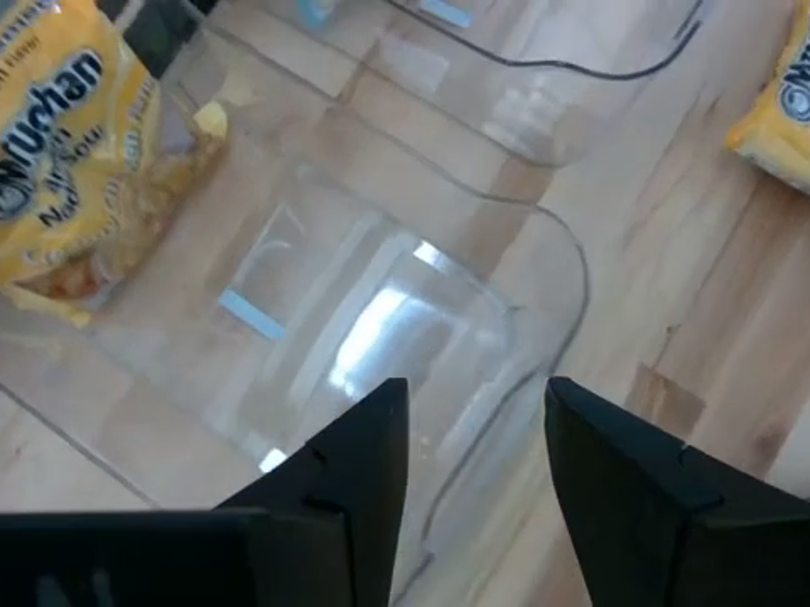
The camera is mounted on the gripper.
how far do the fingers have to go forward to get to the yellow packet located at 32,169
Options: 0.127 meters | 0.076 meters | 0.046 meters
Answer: 0.127 meters
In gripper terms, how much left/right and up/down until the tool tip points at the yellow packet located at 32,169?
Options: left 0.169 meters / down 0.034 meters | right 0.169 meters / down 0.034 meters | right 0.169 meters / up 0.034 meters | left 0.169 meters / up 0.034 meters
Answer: left 0.169 meters / up 0.034 meters
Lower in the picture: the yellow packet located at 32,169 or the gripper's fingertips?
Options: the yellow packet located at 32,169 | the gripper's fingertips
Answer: the gripper's fingertips
